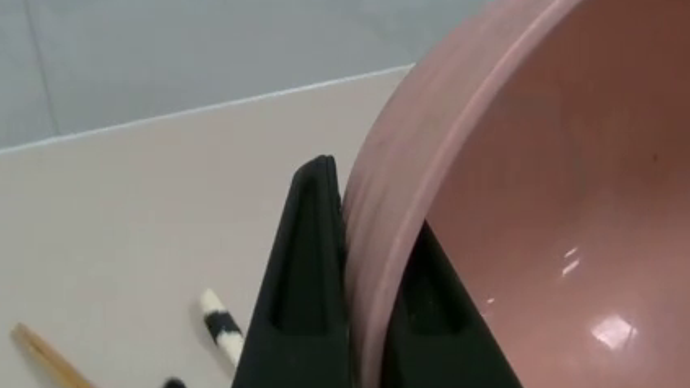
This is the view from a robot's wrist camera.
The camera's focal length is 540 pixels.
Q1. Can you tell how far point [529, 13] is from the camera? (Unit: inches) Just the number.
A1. 3.1

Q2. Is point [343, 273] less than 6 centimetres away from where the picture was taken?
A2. no

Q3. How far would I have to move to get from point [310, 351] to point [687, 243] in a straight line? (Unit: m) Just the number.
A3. 0.135

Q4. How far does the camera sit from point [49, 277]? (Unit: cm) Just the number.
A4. 48.9

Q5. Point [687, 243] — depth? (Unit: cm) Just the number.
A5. 15.9

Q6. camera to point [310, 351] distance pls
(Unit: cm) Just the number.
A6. 7.3

